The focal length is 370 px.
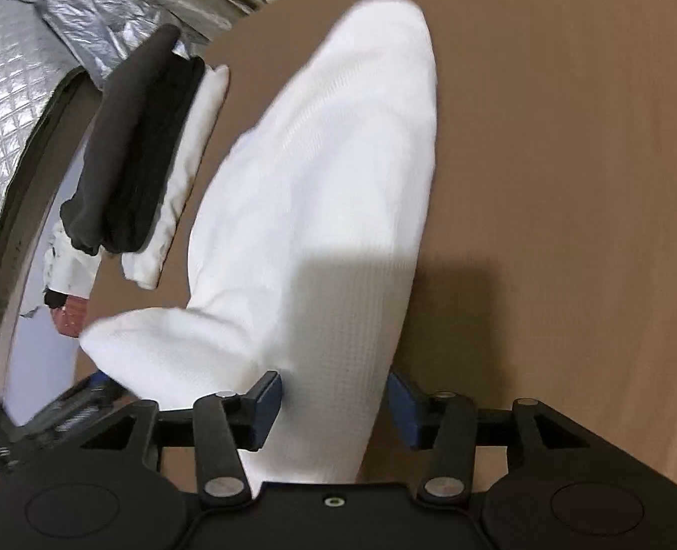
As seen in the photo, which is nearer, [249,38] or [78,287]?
[249,38]

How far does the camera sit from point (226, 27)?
40.83 inches

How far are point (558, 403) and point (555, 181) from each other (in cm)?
11.5

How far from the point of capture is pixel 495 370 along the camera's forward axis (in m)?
0.17

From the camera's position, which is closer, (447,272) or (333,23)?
(447,272)

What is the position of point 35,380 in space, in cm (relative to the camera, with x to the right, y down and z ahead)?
(-105.2, 34.8, 92.6)

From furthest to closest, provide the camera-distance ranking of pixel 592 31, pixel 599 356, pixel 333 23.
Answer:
pixel 333 23 > pixel 592 31 > pixel 599 356

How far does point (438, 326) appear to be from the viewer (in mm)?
195

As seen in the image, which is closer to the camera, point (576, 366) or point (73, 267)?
point (576, 366)

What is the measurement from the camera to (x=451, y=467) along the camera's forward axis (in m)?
0.06

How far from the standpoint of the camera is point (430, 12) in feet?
0.93

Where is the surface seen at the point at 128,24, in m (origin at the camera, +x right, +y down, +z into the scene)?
(-0.692, -0.855, 0.883)

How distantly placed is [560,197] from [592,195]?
0.061 feet

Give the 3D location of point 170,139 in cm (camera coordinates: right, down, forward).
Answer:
(-25.7, -21.2, 50.4)

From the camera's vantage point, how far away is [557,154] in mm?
176

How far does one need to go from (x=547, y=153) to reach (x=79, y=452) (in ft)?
0.78

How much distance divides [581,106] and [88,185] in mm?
562

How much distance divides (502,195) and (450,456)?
0.17 metres

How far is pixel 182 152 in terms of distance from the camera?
19.90 inches

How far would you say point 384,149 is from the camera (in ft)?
0.65

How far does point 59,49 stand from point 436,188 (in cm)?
125.5

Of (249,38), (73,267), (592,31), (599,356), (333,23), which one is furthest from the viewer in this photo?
(73,267)

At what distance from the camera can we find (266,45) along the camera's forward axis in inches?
19.86
